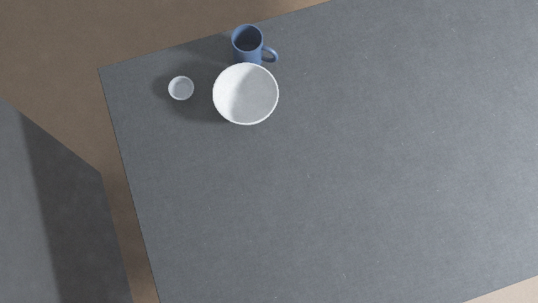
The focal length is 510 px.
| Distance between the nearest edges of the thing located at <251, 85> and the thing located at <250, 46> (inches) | 0.2 |
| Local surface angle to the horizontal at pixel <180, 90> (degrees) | 1 |
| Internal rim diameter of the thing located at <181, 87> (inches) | 1.9 |
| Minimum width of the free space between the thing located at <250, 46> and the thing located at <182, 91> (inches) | 4.1 |
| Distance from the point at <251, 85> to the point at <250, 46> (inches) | 3.7 |
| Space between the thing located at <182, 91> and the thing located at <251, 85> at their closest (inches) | 2.1 |
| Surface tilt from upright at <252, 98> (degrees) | 90 |
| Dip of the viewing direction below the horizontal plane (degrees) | 74 |
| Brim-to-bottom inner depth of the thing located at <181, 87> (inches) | 0.6 |
